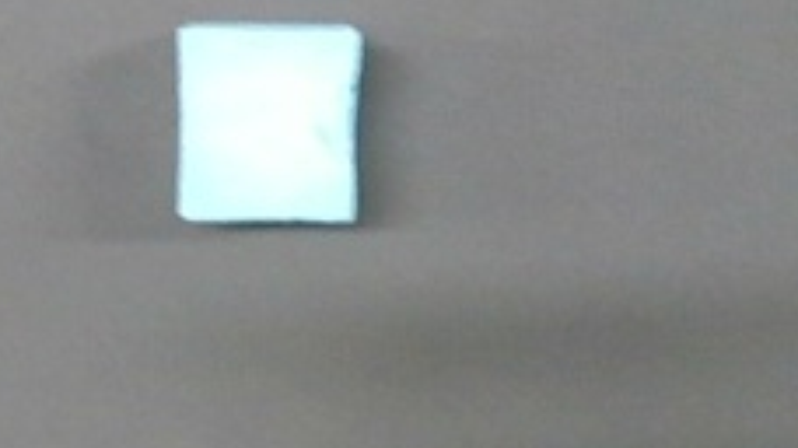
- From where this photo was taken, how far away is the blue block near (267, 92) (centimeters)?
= 44.6
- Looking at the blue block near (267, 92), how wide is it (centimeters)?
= 5.8
